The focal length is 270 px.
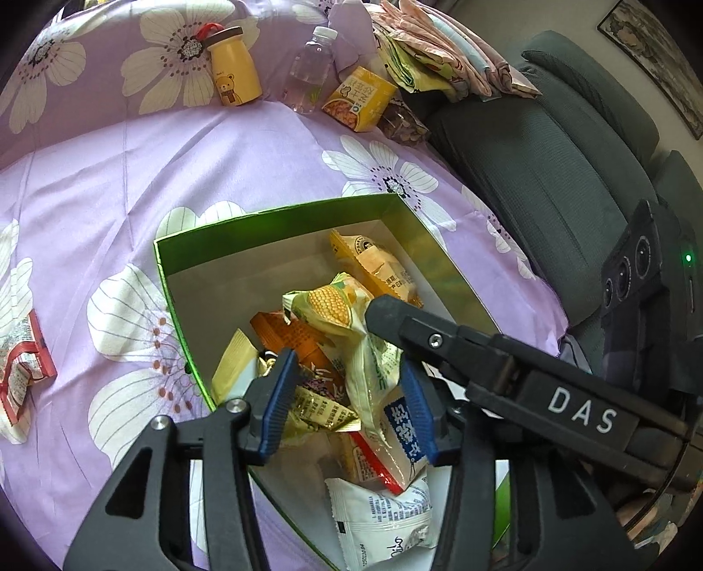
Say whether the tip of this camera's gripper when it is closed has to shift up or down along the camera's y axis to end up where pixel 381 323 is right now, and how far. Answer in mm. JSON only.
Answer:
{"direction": "up", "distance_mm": 20}

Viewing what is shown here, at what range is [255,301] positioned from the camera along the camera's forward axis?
19.9 cm

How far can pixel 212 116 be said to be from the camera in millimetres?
284

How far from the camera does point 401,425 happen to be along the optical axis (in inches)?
6.40

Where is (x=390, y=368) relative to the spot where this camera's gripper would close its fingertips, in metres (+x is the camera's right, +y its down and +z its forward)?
(0.022, 0.011, 0.016)

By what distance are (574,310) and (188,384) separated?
2.470 feet

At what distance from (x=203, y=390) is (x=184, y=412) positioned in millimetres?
74

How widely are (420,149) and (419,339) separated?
1.885 feet

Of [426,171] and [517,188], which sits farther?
[517,188]

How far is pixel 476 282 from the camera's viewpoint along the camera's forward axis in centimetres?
37.2

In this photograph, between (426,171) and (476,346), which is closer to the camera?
(476,346)

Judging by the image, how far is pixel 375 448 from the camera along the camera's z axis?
15.1 centimetres

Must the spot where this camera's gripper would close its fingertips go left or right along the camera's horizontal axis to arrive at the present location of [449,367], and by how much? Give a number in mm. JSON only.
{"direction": "right", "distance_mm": 32}

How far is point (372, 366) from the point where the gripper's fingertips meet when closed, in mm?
18

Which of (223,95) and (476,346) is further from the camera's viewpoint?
(223,95)

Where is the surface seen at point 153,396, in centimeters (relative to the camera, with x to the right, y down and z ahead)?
(-13.3, 7.3, 13.3)

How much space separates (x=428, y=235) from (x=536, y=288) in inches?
15.70

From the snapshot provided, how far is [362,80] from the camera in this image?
36.9 centimetres

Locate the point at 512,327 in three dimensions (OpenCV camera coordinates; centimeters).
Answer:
(24.8, 6.3, 36.3)

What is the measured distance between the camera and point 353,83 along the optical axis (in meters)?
0.379

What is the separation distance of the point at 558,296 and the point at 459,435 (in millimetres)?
653

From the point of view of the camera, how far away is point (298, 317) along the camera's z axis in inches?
5.95

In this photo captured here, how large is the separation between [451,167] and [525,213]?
21.8 centimetres

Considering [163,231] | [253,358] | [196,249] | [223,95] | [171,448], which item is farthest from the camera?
[223,95]

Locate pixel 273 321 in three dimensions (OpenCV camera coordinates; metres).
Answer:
(-0.052, 0.022, 0.173)

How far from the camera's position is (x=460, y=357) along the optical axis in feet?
0.252

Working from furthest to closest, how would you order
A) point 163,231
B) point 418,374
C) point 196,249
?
point 163,231 → point 196,249 → point 418,374
